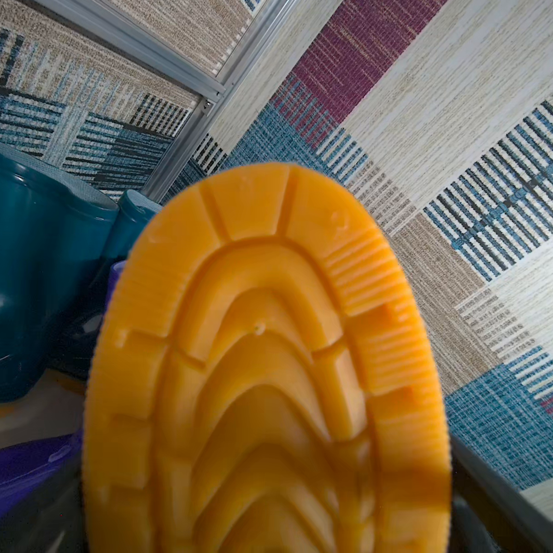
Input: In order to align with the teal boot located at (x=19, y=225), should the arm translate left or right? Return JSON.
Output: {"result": "left"}
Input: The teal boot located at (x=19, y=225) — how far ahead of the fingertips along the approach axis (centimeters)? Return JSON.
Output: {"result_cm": 22.0}
